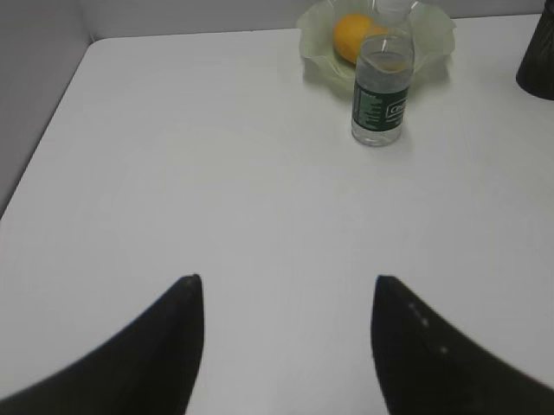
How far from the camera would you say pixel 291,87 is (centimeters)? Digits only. 58.9
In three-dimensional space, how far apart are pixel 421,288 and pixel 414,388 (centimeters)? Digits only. 31.0
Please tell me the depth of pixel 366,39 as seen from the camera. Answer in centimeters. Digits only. 43.2
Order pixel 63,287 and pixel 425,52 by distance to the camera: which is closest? pixel 63,287
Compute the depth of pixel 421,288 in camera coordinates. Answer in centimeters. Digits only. 37.8
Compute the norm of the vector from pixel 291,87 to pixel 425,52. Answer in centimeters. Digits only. 18.6
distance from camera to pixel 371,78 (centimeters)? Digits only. 44.0
